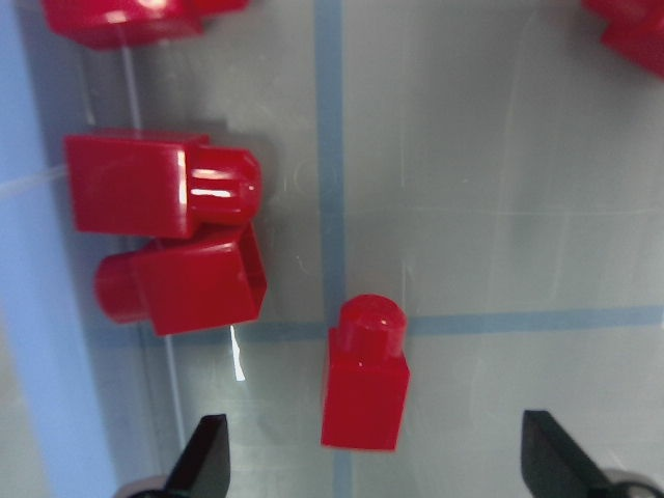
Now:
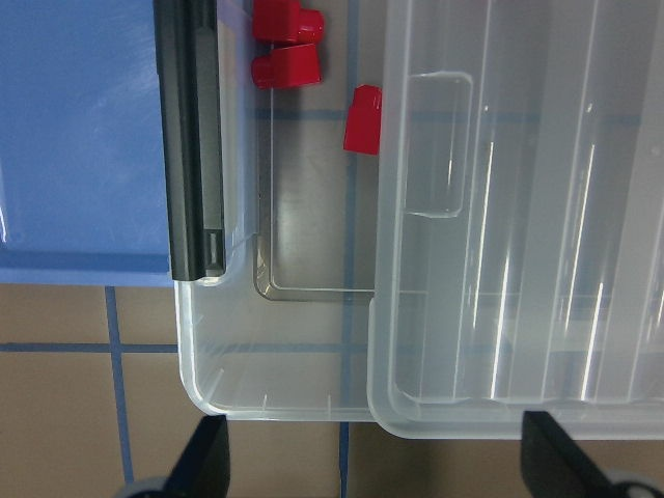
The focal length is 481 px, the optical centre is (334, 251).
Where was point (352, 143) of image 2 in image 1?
[338, 436]
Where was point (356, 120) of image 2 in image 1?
[346, 389]
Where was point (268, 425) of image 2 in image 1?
out of view
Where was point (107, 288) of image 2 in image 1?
out of view
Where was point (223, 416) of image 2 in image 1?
on the gripper
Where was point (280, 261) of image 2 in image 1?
out of view
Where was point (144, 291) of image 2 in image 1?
out of view
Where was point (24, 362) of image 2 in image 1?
out of view
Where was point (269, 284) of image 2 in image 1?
out of view
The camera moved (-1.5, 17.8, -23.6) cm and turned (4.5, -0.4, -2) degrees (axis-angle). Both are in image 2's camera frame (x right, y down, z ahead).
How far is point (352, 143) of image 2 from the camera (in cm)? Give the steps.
Same point in image 1: (338, 436)
Lens distortion: small
Corrected for the turn = (338, 436) rotated by (-4.5, 0.4, 2) degrees = (334, 481)
Shift in y = 481 - 143 = 338 px
Pixels from centre = 481 - 251 = 230 px
Depth = (focal length * move down - pixels from centre * move ahead) / shift = (481 * 17.8 - 230 * (-23.6)) / 338 = (8561.8 - (-5428)) / 338 = 13989.8 / 338 = 41.4 cm
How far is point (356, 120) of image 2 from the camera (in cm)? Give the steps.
Same point in image 1: (346, 389)
Lens distortion: small
Corrected for the turn = (346, 389) rotated by (-4.5, 0.4, 2) degrees = (344, 431)
Shift in y = 431 - 120 = 311 px
Pixels from centre = 431 - 251 = 180 px
Depth = (focal length * move down - pixels from centre * move ahead) / shift = (481 * 17.8 - 180 * (-23.6)) / 311 = (8561.8 - (-4248)) / 311 = 12809.8 / 311 = 41.2 cm
